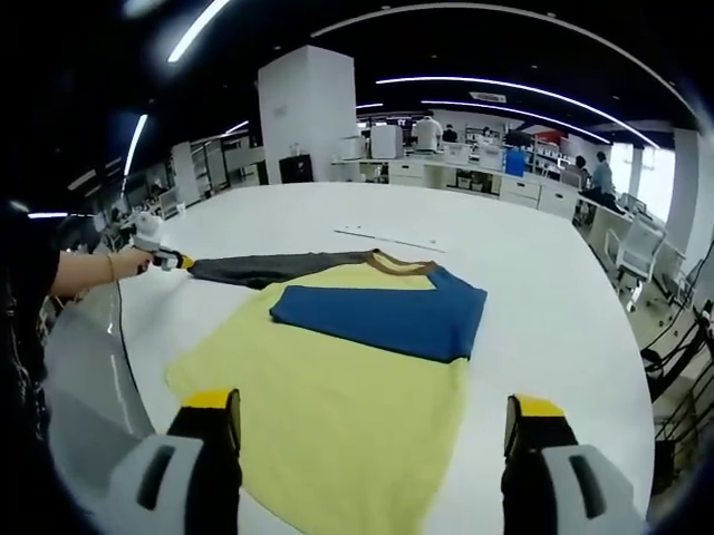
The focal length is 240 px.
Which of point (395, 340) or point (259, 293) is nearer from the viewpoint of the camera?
point (395, 340)

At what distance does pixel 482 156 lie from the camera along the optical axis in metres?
1.837

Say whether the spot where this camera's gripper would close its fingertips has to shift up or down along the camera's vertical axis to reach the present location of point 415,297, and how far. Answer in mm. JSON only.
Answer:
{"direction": "up", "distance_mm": 38}

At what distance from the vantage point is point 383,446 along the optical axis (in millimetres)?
175

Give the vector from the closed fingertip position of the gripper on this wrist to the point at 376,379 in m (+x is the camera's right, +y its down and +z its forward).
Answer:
(-0.002, 0.044, 0.107)

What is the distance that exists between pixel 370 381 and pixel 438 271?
24.3 cm

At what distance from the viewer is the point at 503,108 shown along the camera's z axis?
151.71 inches

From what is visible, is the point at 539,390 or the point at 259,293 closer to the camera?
the point at 539,390

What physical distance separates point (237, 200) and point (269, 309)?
114.7 centimetres

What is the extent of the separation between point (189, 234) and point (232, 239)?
36.0 centimetres

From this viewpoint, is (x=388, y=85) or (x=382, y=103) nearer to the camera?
(x=388, y=85)

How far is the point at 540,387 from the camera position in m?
0.193

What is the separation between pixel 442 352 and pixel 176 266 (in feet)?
1.812

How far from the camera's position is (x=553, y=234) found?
547 mm

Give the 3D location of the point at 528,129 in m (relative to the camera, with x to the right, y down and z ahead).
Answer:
(3.964, -3.851, 3.828)

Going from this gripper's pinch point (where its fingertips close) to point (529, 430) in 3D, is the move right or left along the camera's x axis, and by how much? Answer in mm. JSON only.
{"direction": "right", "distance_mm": 52}

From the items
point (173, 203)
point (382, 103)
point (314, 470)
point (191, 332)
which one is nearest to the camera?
point (314, 470)

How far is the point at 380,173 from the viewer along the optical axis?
269.9 centimetres

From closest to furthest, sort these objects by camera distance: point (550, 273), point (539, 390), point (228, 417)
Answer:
point (228, 417)
point (539, 390)
point (550, 273)

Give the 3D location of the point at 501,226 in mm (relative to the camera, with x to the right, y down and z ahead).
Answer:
(381, -167, 580)

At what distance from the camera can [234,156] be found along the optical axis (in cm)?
442.9

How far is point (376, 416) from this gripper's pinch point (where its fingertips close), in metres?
0.102

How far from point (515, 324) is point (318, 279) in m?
0.322

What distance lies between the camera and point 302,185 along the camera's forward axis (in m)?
1.178

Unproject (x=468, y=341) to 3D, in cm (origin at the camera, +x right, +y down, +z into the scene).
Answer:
(12.1, 6.9, 26.1)

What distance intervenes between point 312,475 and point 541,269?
0.520 m

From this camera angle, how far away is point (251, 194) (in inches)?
47.16
